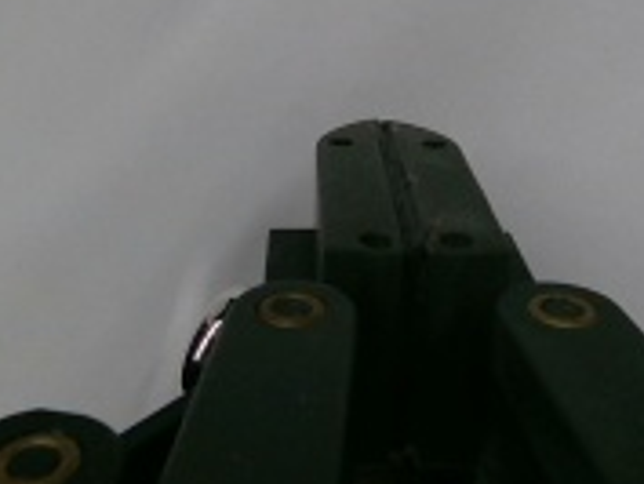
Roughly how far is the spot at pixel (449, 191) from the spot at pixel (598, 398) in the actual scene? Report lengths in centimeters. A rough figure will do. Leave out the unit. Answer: 3
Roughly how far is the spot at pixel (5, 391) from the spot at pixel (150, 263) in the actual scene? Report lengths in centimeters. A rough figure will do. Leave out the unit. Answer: 3
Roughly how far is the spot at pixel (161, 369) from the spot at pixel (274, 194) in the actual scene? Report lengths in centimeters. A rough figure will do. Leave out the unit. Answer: 3
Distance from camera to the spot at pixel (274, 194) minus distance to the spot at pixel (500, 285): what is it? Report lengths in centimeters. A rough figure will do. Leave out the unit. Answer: 4
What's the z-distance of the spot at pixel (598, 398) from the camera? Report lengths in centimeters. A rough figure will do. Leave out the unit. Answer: 6
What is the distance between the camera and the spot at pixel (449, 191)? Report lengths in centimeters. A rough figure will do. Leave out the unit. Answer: 9
